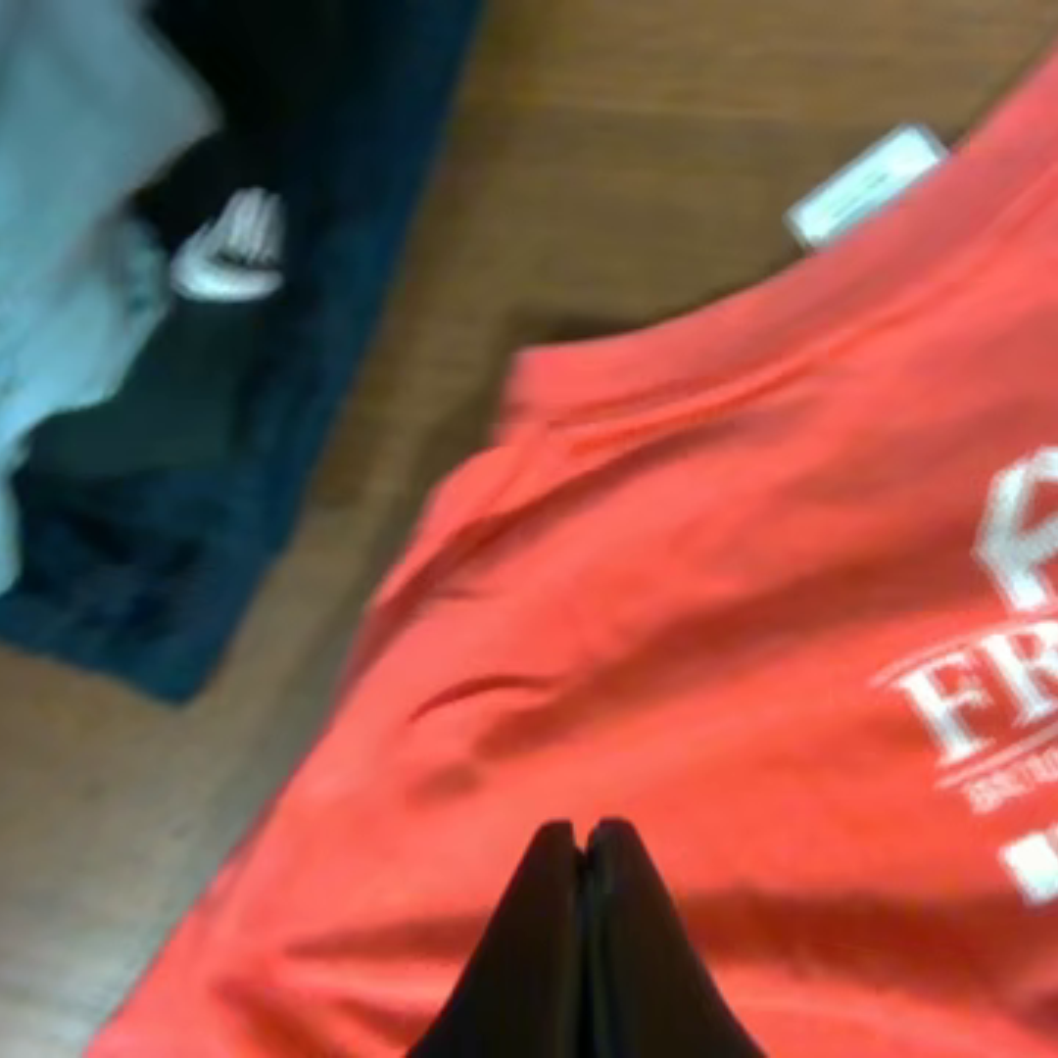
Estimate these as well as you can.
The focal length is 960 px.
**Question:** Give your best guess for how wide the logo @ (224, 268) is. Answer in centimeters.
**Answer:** 2.0 cm

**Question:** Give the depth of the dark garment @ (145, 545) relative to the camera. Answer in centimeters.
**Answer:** 24.0 cm

